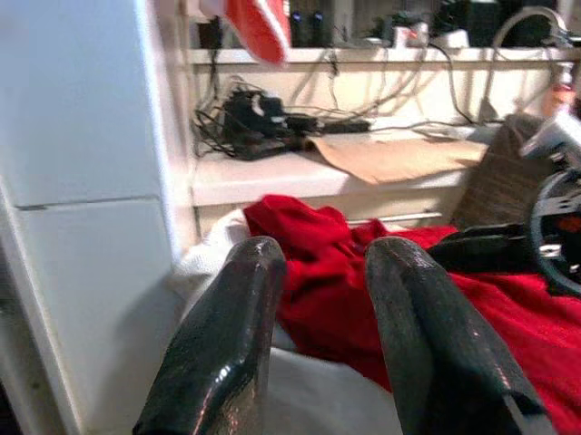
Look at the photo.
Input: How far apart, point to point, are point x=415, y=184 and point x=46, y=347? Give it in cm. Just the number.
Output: 60.3
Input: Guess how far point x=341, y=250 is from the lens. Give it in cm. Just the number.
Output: 36.9
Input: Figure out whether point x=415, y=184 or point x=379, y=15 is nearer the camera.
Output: point x=415, y=184
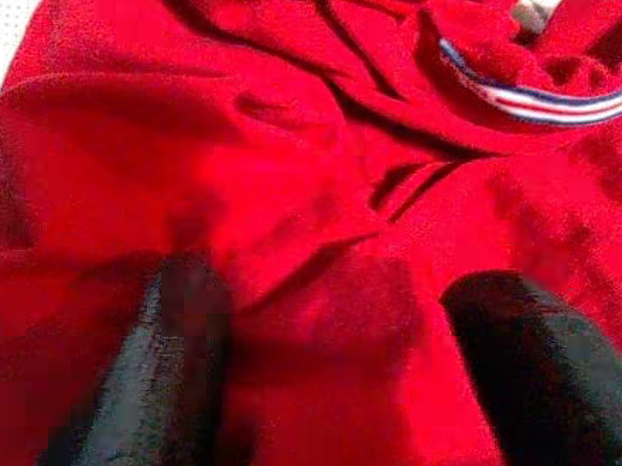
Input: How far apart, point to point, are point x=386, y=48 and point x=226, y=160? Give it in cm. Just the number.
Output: 4.1
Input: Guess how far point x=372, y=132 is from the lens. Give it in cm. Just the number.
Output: 12.5
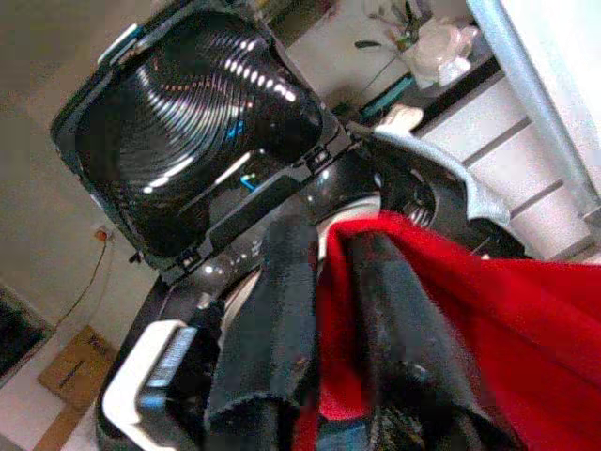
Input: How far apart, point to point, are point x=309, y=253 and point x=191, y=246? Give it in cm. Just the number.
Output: 65.8
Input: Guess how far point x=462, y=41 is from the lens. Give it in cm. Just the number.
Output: 111.0
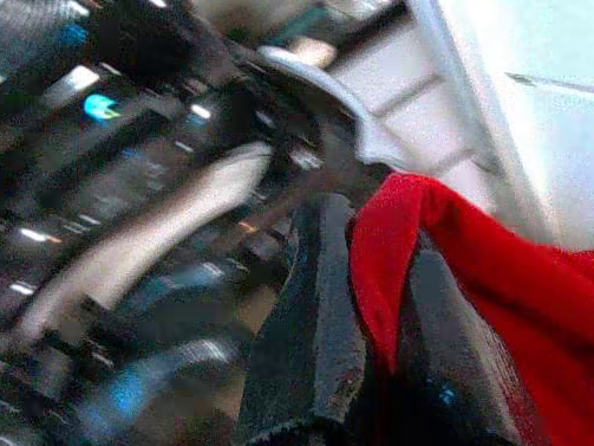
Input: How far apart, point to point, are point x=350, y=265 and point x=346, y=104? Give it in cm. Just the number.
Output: 39.4
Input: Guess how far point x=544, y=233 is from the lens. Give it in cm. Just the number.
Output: 36.2
